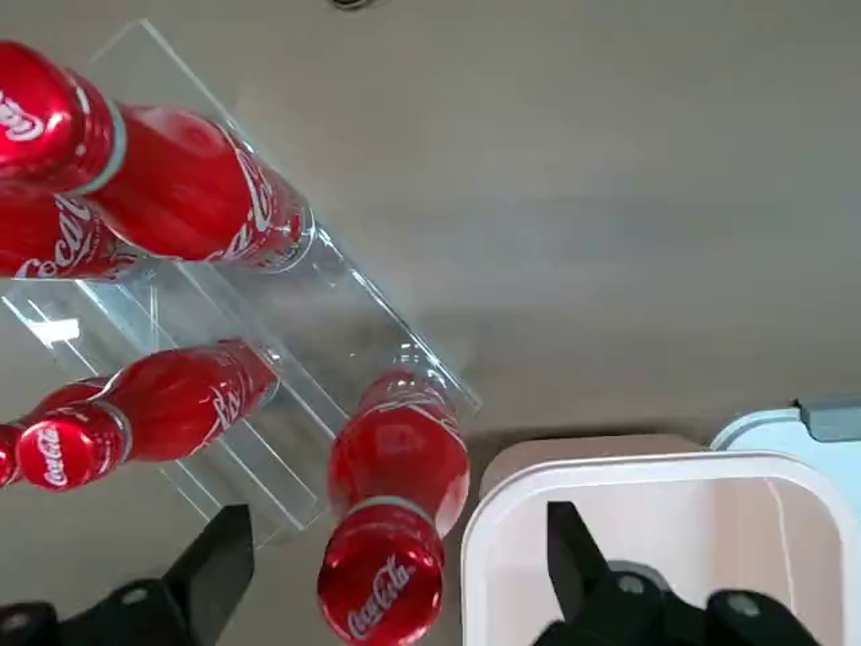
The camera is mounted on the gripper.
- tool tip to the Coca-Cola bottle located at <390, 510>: 3.3cm
